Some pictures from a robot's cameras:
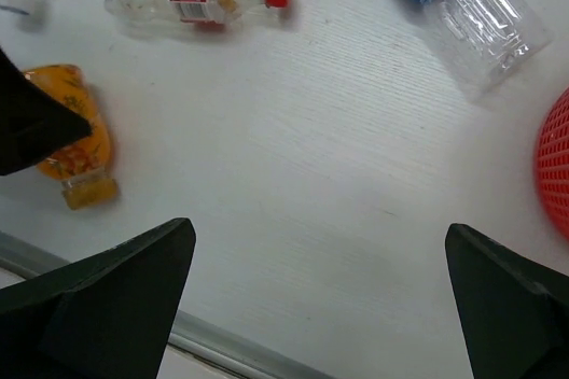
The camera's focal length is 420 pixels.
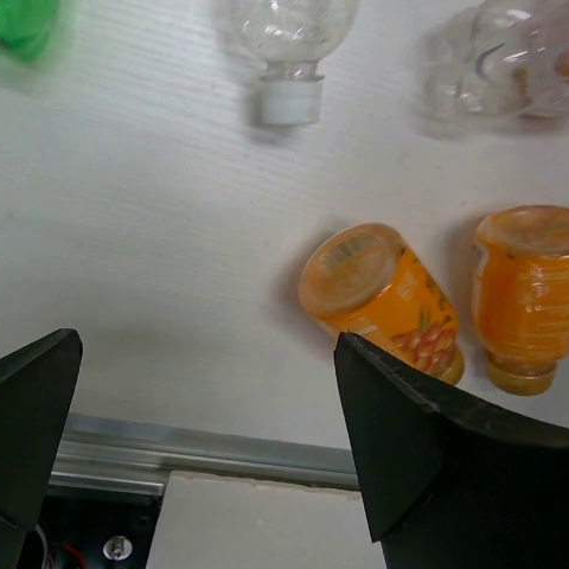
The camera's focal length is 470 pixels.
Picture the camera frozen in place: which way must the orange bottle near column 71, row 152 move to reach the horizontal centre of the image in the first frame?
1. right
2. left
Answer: 1
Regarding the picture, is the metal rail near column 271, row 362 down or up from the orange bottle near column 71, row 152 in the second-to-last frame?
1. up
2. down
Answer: 2
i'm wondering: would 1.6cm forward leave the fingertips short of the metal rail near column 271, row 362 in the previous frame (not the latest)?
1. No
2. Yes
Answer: 2
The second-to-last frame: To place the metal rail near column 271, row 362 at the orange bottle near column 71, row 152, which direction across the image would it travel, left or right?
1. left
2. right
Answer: 1
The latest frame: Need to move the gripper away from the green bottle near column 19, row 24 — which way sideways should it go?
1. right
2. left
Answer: 1
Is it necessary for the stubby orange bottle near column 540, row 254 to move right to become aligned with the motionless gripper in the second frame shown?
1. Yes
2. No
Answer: 2
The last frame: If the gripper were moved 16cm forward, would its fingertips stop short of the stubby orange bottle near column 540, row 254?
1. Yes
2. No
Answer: 2
